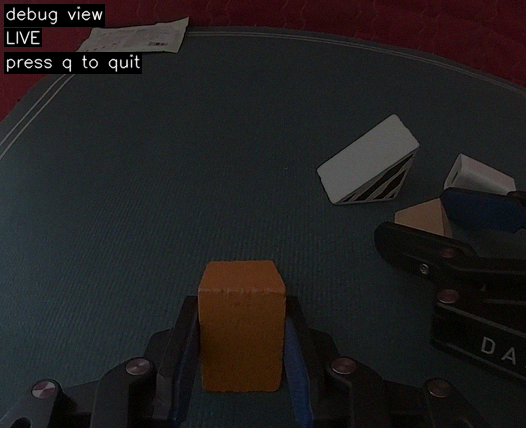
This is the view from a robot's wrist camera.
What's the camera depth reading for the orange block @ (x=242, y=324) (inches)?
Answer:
The orange block @ (x=242, y=324) lies at roughly 4.1 in from the camera.
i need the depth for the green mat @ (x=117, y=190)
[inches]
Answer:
The photo places the green mat @ (x=117, y=190) at a depth of 6.8 in.
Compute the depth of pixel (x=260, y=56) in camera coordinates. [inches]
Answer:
Looking through the camera, pixel (x=260, y=56) is about 12.2 in away.
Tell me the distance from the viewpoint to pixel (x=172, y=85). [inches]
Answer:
The depth of pixel (x=172, y=85) is 10.2 in.
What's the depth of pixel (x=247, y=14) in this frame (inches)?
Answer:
Seen from the camera, pixel (x=247, y=14) lies at a depth of 14.4 in.
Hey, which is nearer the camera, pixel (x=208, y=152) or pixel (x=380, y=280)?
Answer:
Of pixel (x=208, y=152) and pixel (x=380, y=280), the lower depth value goes to pixel (x=380, y=280).
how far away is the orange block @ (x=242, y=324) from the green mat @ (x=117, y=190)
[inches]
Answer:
The direct distance between the green mat @ (x=117, y=190) and the orange block @ (x=242, y=324) works out to 4.6 in.
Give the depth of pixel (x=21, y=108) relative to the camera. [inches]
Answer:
The estimated depth of pixel (x=21, y=108) from the camera is 9.4 in.
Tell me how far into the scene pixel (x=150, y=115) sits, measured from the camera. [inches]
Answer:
The camera sees pixel (x=150, y=115) at a depth of 8.9 in.
